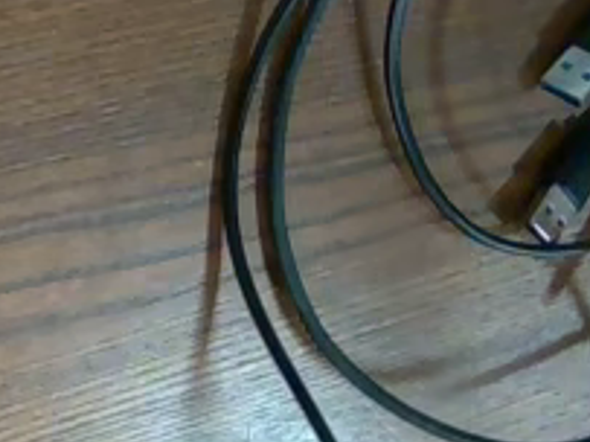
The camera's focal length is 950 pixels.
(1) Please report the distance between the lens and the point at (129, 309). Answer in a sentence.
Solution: I'd estimate 224mm.
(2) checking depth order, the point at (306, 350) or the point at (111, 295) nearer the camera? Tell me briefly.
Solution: Should be the point at (111, 295).
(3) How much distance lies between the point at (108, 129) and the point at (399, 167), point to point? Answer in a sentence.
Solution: They're about 82mm apart.
